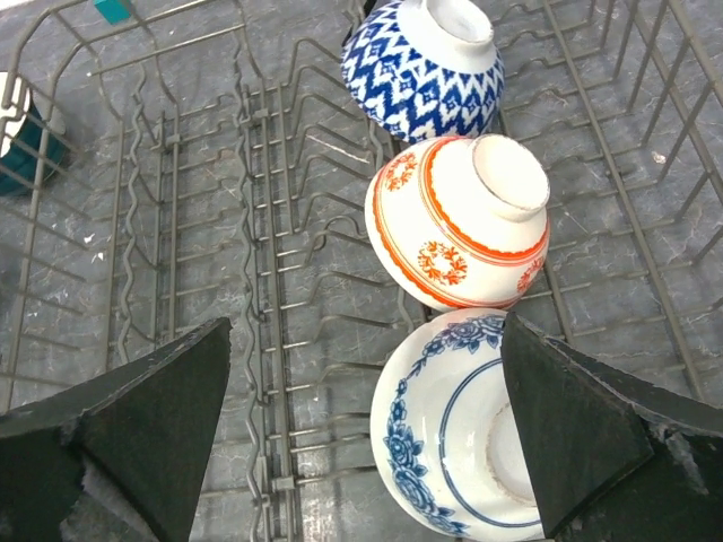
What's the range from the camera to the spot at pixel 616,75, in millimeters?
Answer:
about 347 millimeters
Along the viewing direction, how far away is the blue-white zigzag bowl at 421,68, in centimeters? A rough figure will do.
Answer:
about 28 centimeters
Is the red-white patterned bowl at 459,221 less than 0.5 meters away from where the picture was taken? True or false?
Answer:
true
